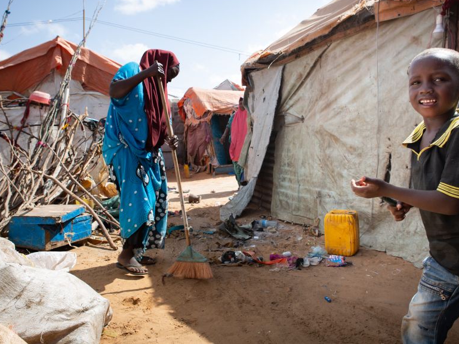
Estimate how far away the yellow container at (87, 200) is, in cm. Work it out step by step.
Edge pixels: (69, 201), (94, 206)
Actual size ≈ 39.9 cm
Size in pixels = √((94 - 69)² + (206 - 201)²) = 25 px
Focal length ≈ 320 px
Distance = focal length × actual size / size in pixels = 320 × 39.9 / 25 = 510.7 cm
